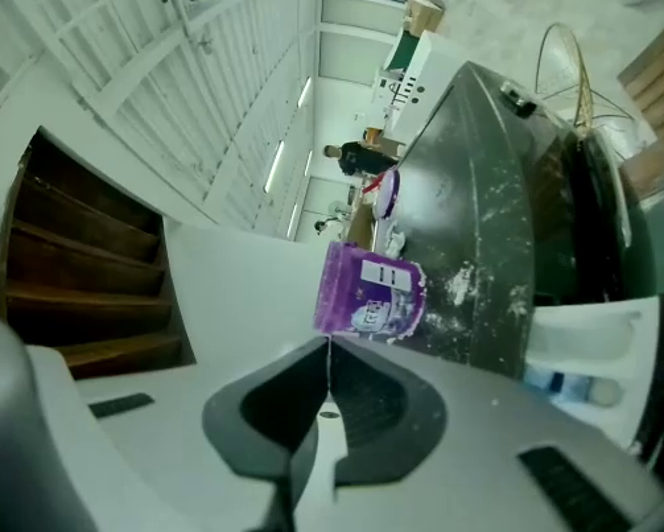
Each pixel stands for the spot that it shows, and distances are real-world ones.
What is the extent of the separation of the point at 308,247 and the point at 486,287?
1.457 m

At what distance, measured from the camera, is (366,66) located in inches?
137.63

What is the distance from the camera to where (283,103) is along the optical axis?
125.36 inches

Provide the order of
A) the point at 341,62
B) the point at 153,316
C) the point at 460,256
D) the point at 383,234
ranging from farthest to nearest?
the point at 341,62 → the point at 153,316 → the point at 383,234 → the point at 460,256

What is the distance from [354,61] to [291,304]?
5761mm

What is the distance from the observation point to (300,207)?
486.6 cm

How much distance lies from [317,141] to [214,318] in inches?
202.21

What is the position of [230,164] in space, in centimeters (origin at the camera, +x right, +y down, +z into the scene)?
(-141.5, -137.1, 233.3)

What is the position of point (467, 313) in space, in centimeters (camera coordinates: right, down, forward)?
(15.3, 5.7, 20.1)

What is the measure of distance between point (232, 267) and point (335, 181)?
425.2cm

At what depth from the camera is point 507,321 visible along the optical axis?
0.145 meters

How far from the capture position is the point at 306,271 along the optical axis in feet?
5.035

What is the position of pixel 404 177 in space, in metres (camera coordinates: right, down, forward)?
(0.194, -0.230, 0.474)

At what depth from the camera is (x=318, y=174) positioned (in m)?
4.911

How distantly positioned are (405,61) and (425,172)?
512.4cm

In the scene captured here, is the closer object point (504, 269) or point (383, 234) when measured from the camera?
point (504, 269)

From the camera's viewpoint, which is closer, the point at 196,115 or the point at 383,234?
the point at 383,234

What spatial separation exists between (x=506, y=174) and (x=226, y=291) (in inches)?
64.49

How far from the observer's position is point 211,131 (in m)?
1.766

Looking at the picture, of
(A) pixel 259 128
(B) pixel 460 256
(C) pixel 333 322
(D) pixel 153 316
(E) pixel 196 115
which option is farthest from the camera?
(A) pixel 259 128

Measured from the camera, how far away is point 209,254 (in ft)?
4.813

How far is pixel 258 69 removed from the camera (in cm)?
200.5

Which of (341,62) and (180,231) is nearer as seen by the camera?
(180,231)
